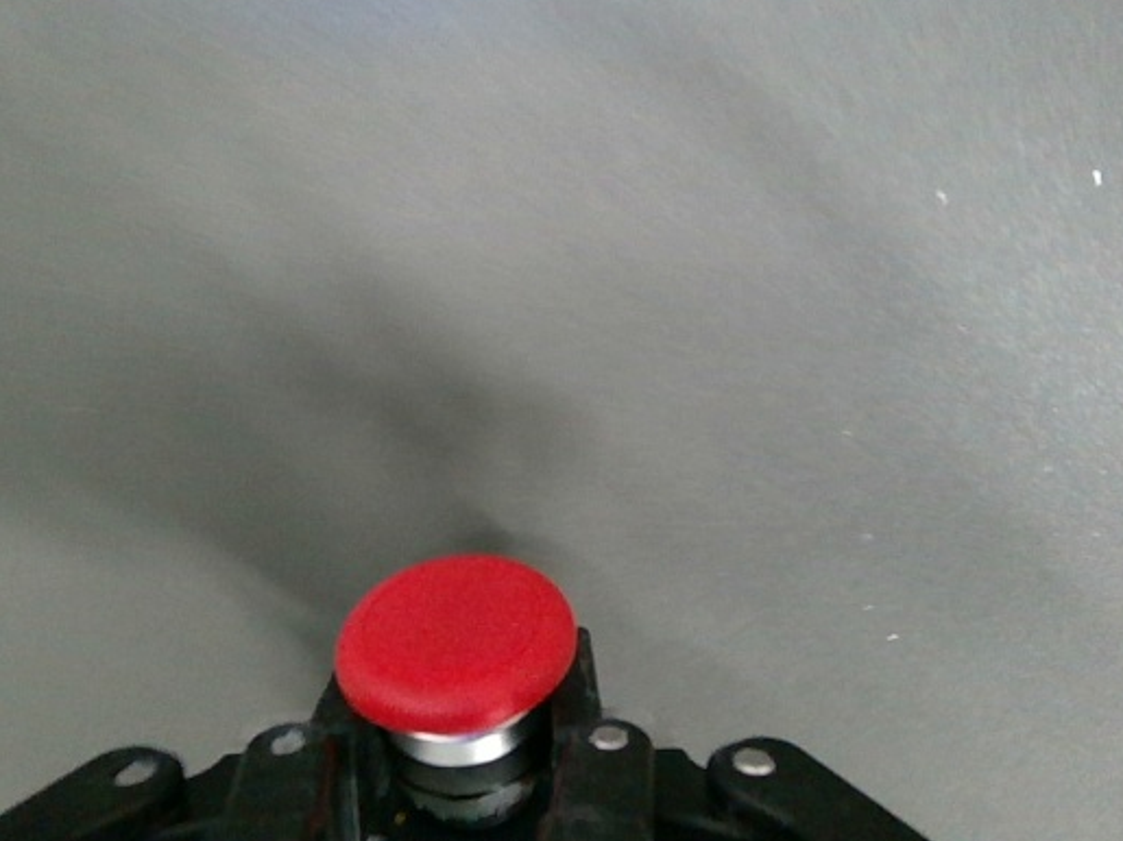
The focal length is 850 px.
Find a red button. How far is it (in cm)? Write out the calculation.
Location: (463, 641)
Endpoints: (336, 646), (574, 646)
Size in the image = 574 - 336 = 238 px
Physical size ~ 3.7 cm
Distance = focal length * physical size / size in the image = 850 * 3.7 / 238 = 13.2 cm
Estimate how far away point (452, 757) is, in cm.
12.3
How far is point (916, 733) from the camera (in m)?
0.19
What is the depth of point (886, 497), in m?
0.17
